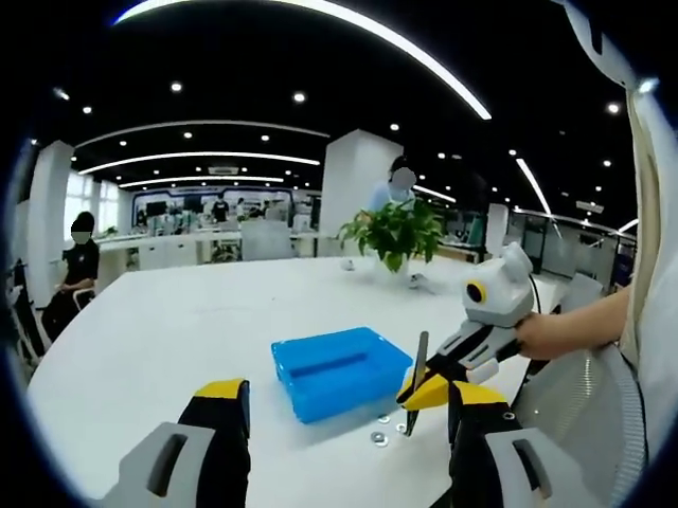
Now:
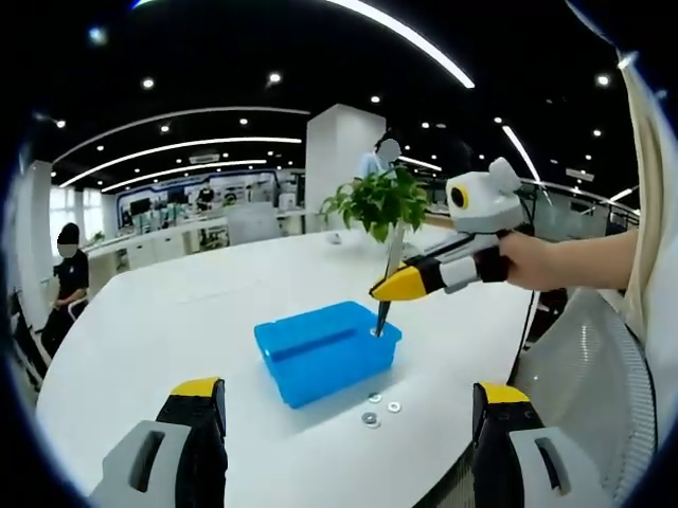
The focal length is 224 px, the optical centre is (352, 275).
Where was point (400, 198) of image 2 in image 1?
[416, 229]
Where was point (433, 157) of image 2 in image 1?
[447, 188]
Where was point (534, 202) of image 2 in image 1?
[544, 236]
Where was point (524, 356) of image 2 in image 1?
[525, 389]
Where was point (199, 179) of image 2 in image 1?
[216, 190]
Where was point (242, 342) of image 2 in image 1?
[256, 357]
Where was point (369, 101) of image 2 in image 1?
[388, 128]
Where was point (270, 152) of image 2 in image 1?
[288, 172]
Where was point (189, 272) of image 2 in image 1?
[202, 282]
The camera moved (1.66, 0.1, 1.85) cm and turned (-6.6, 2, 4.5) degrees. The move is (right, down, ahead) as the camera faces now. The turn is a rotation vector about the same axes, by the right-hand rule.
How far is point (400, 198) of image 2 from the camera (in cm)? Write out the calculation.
Match in image 1: (416, 229)
Lens distortion: small
Without the rotation = (416, 229) rotated by (6.6, -2, -4.5) degrees = (405, 197)
Shift in x = 405 − 400 = 5 px, too small to triangulate
Depth ≈ 69.0 cm
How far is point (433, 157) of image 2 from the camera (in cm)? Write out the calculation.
Match in image 1: (447, 188)
Lens distortion: too large to triangulate
Depth ≈ 415.1 cm
